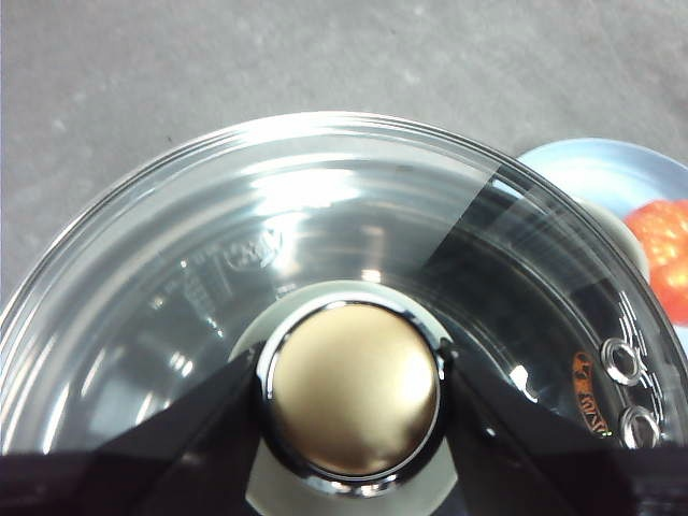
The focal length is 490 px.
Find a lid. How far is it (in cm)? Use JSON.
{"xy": [269, 209], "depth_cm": 18.4}
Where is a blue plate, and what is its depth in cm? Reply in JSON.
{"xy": [619, 176], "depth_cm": 38.5}
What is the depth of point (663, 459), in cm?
5.6
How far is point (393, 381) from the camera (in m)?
0.107
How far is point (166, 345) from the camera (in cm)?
18.3
